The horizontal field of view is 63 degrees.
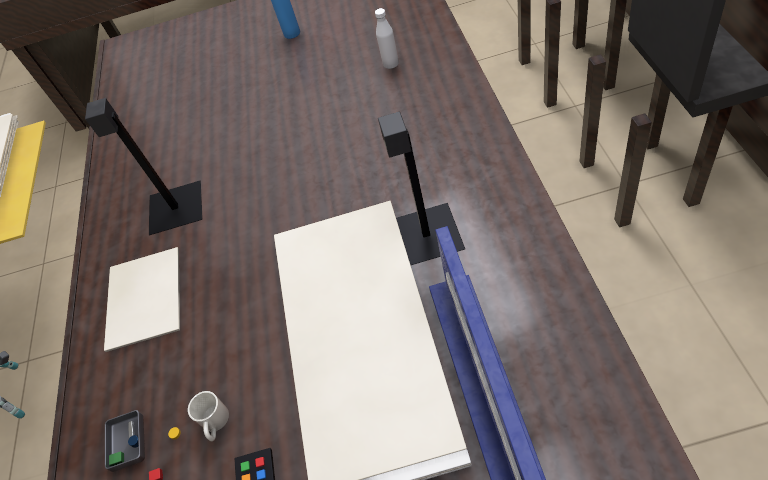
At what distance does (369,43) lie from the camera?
7.803 ft

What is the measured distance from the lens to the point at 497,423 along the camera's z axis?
1215mm

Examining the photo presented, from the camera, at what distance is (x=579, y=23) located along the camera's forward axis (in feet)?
10.465

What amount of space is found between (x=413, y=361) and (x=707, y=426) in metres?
1.197

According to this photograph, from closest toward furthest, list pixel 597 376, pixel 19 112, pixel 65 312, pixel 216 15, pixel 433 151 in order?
pixel 597 376
pixel 433 151
pixel 216 15
pixel 65 312
pixel 19 112

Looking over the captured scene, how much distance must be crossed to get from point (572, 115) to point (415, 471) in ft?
7.150

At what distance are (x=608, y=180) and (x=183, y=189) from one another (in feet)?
5.904

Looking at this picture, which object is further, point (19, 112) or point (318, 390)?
point (19, 112)

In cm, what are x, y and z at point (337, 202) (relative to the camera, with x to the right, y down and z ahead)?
(-14.4, -11.6, 192.3)

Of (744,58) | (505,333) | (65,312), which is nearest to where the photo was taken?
(505,333)

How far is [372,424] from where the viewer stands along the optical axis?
4.724 ft

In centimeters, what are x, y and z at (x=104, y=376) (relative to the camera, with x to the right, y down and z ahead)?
(-76.4, 37.3, 170.3)

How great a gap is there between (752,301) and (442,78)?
55.49 inches

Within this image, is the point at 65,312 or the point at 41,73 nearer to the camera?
the point at 65,312

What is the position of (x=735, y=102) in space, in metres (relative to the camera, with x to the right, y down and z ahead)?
(1.190, -0.466, 2.108)

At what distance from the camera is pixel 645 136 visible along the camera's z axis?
7.202 feet

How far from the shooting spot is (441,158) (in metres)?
1.952

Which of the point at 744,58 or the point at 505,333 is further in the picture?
the point at 744,58

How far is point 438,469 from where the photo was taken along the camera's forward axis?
135.7cm

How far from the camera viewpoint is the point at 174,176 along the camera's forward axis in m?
2.135

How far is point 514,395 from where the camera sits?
4.784ft

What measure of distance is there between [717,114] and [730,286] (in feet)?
2.143

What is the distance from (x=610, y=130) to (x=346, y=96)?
139.6cm
